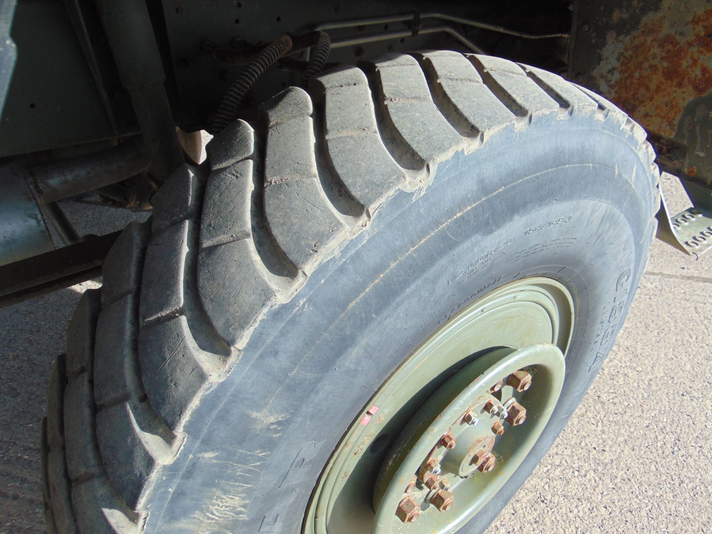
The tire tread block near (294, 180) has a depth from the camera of 91.8 cm.
